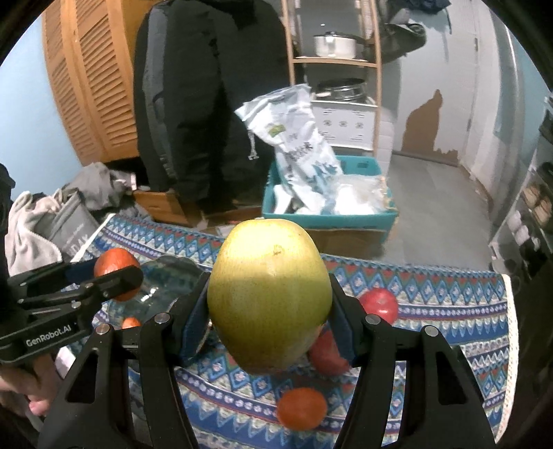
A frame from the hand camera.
Pixel column 390, row 70 and pixel column 234, row 311: which one is nearer to the camera?
pixel column 234, row 311
What's the distance from my viewpoint to pixel column 280, row 298? A rough figure will do.
7 cm
Distance of pixel column 377, row 286 from the lens? A rough figure will do.
33 cm
checking depth order, pixel column 343, row 189 or pixel column 243, row 172 nearer the camera?
pixel column 343, row 189
How far does pixel column 333, row 62 sit from pixel column 243, row 172? A rough figure will do.
47 cm
Estimate how far from the lens pixel column 333, row 62 is. A rough figure will do.
51 cm
Now find how far pixel column 390, row 70 is from pixel column 343, row 189. A rough figure will do.
70 cm
What distance is there between pixel column 377, row 286 and pixel column 280, row 298? A rough figure will do.
32 cm
